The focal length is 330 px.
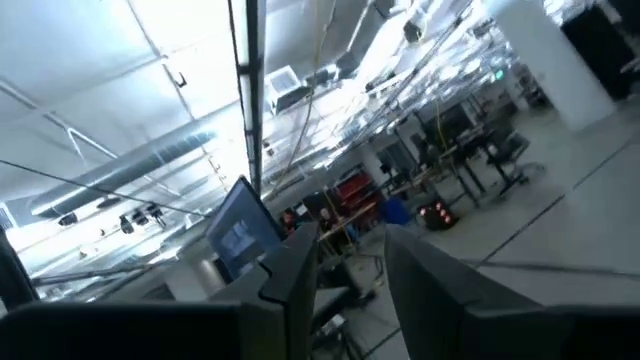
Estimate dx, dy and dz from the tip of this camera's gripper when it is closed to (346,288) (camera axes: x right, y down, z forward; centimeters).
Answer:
(9.3, 40.5, 117.6)

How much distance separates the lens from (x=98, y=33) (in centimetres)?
236.5

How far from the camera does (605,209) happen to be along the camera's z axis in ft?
9.040

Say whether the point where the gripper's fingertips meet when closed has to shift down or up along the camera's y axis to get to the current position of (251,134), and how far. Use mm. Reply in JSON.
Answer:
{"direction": "up", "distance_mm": 479}

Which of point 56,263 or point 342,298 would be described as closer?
point 342,298

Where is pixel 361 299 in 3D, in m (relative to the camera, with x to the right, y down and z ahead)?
(0.541, 1.550, 4.259)

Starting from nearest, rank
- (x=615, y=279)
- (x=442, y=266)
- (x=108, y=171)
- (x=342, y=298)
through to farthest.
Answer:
(x=442, y=266) < (x=342, y=298) < (x=615, y=279) < (x=108, y=171)

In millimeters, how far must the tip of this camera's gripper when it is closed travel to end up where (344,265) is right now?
4393

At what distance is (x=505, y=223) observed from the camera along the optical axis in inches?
147.57

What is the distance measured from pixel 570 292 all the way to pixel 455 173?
3.153m

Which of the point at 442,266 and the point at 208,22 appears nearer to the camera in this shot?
the point at 442,266

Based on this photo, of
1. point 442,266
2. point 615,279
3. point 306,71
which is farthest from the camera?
point 306,71

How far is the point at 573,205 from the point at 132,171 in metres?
4.511

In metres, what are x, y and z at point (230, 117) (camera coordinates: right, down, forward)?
(-0.977, -0.697, 3.531)

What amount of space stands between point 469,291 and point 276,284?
0.038m

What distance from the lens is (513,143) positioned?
480.6cm

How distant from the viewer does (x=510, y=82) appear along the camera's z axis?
5188 millimetres

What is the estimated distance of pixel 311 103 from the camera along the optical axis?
508.3cm

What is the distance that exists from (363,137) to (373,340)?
3120 millimetres

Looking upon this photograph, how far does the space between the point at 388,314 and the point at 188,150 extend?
2.787m

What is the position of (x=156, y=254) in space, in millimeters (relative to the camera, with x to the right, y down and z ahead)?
(-2446, 1090, 4825)

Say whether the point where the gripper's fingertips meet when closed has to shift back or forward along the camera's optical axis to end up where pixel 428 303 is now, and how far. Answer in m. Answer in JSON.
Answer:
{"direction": "back", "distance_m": 0.038}

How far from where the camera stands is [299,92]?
3.718m

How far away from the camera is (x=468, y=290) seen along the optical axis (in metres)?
0.062

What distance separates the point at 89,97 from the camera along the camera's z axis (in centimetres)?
280.2

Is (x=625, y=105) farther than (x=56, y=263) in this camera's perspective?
Yes

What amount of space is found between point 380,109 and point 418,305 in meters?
5.359
